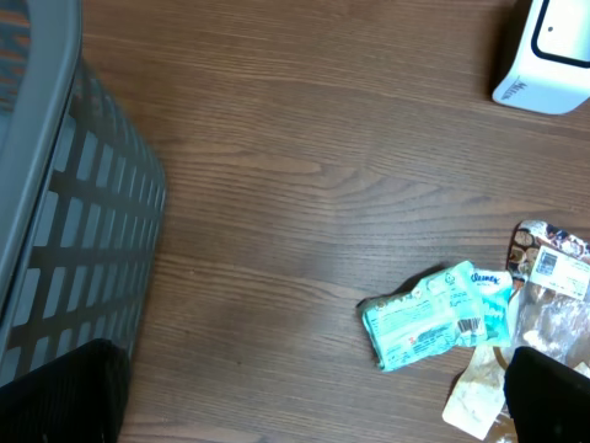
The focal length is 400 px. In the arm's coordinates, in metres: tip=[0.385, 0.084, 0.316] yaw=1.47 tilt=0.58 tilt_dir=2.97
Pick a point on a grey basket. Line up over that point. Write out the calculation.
Grey basket: at (43, 176)
Spot straight below the gripper: (297, 292)
Gap right in the image ≈ -0.102 m
Gap up in the image ≈ 0.057 m
Image right, in the arm's axes = (cos(yaw), sin(yaw)) = (cos(1.47), sin(1.47)) = (0.101, 0.995)
Image up, in the arm's axes = (-sin(yaw), cos(yaw)) = (-0.995, 0.101)
Move = gap right * image right + gap up * image up = -0.102 * (0.101, 0.995) + 0.057 * (-0.995, 0.101) = (-0.067, -0.096) m
Goal = tip + move = (0.385, 0.084) + (-0.067, -0.096) = (0.318, -0.012) m
Length of the move = sqrt((-0.067)^2 + (-0.096)^2) = 0.117 m
Lined up already (within 0.02 m)? 0.117 >= 0.02, so no
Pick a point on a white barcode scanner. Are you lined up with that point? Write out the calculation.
White barcode scanner: at (553, 75)
Spot straight below the gripper: (297, 292)
Gap right in the image ≈ 0.242 m
Gap up in the image ≈ 0.210 m
Image right, in the arm's axes = (cos(yaw), sin(yaw)) = (cos(1.47), sin(1.47)) = (0.101, 0.995)
Image up, in the arm's axes = (-sin(yaw), cos(yaw)) = (-0.995, 0.101)
Move = gap right * image right + gap up * image up = 0.242 * (0.101, 0.995) + 0.210 * (-0.995, 0.101) = (-0.185, 0.262) m
Goal = tip + move = (0.385, 0.084) + (-0.185, 0.262) = (0.200, 0.346) m
Length of the move = sqrt((-0.185)^2 + 0.262^2) = 0.321 m
Lined up (within 0.02 m)? 0.321 >= 0.02, so no
